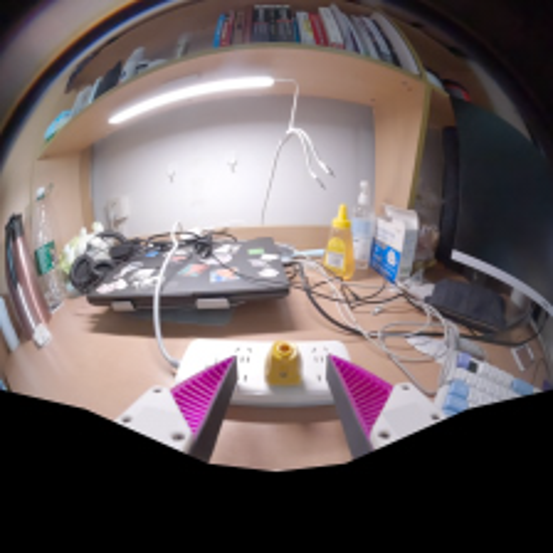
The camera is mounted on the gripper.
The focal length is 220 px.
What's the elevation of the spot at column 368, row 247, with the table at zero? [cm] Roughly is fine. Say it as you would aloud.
Five centimetres

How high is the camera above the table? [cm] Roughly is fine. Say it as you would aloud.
Twenty centimetres

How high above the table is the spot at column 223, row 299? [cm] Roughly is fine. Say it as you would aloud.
Five centimetres

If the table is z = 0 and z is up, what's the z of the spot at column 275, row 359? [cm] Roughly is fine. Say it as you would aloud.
Seven centimetres

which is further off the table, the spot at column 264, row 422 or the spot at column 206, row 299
The spot at column 206, row 299

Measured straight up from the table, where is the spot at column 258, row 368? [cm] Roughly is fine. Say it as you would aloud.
Three centimetres

